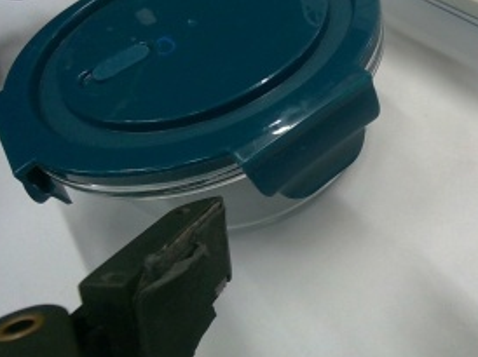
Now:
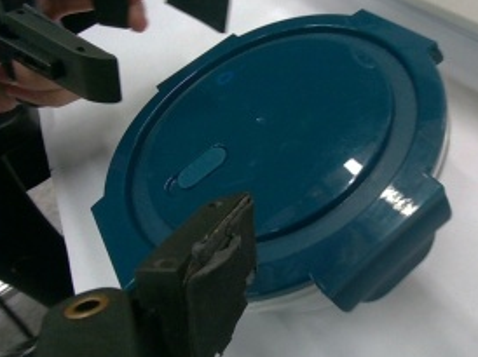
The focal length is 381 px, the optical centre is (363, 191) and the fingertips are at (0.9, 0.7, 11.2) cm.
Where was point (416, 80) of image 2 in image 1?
out of view
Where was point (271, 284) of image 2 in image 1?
[181, 157]
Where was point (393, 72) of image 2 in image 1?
out of view
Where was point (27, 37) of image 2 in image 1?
out of view
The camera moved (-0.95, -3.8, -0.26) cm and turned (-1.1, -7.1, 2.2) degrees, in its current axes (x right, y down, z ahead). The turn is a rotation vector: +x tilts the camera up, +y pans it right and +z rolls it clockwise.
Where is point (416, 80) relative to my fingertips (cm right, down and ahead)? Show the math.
In image 1: out of view, so can't triangulate
Depth by eye: about 14.3 cm
Right of the camera = (x - centre x) * depth / focal length = (416 - 363) * 14.3 / 381 = 2.0 cm
Down from the camera = (y - centre y) * depth / focal length = (80 - 191) * 14.3 / 381 = -4.2 cm
Offset = (right, down, depth) - fingertips = (2.0, -4.2, 14.3) - (0.9, 0.7, 11.2) = (1.1, -4.9, 3.1) cm
Is that point where the fingertips would close? no
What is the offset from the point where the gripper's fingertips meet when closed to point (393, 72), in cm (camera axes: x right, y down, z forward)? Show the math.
In image 1: out of view, so can't triangulate
Depth by eye: about 15.0 cm
Right of the camera = (x - centre x) * depth / focal length = (393 - 363) * 15.0 / 381 = 1.2 cm
Down from the camera = (y - centre y) * depth / focal length = (72 - 191) * 15.0 / 381 = -4.7 cm
Offset = (right, down, depth) - fingertips = (1.2, -4.7, 15.0) - (0.9, 0.7, 11.2) = (0.3, -5.4, 3.8) cm
Is that point where the fingertips would close? no
